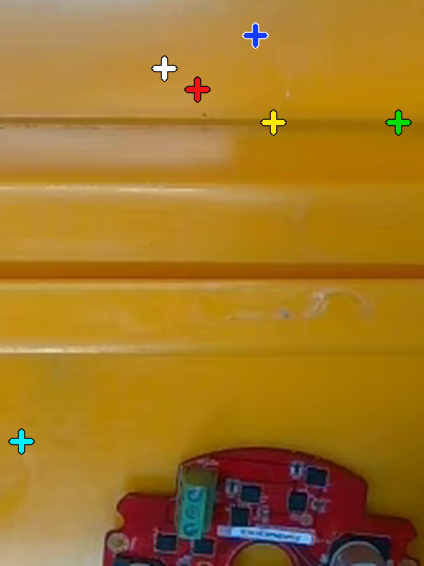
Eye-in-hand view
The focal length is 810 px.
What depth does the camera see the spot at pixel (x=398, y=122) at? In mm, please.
200
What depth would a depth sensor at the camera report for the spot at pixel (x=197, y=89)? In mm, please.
203
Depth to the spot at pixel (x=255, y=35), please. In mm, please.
198
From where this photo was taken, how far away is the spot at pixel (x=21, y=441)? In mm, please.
232
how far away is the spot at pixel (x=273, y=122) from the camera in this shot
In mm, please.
203
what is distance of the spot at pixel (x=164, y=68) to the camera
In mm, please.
202
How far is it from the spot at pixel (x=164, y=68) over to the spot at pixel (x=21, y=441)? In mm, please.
111
